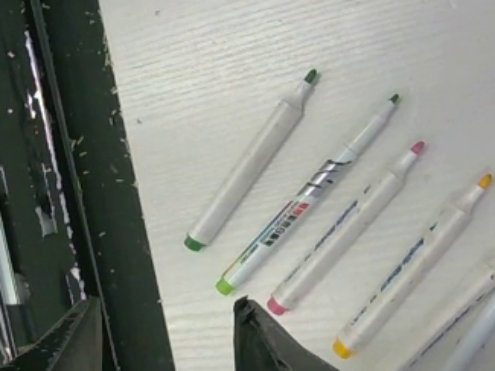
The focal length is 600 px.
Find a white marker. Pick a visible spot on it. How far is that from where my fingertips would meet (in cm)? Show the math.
Where the fingertips would meet: pixel (167, 307), depth: about 14.9 cm
White marker: pixel (447, 224), depth: about 27.5 cm
Forward = object depth - fingertip depth = 27.5 - 14.9 = 12.6 cm
Right of the fingertips: about 12.8 cm
Down from the fingertips: about -2.4 cm
Total distance = sqrt(forward^2 + right^2 + down^2) = sqrt(12.6^2 + 12.8^2 + (-2.4)^2) = 18.1 cm
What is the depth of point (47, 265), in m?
0.37
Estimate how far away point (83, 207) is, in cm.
37.0
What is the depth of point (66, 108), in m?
0.37
